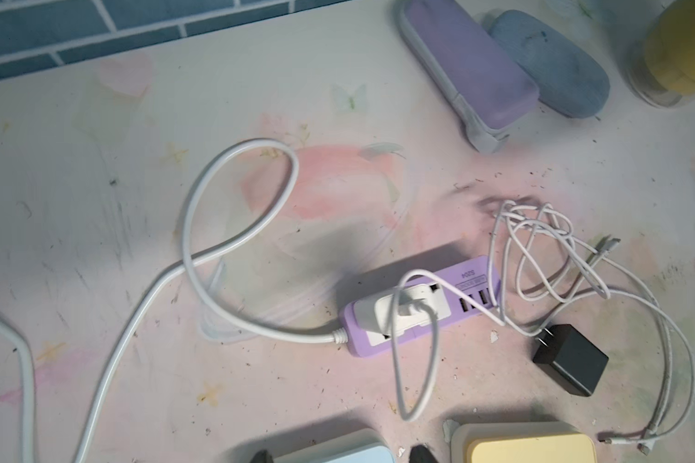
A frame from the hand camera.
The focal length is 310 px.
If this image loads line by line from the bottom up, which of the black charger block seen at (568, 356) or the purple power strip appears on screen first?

the black charger block

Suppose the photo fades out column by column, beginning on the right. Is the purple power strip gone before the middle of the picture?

yes

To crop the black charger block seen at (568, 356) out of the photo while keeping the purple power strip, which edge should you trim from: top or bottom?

bottom

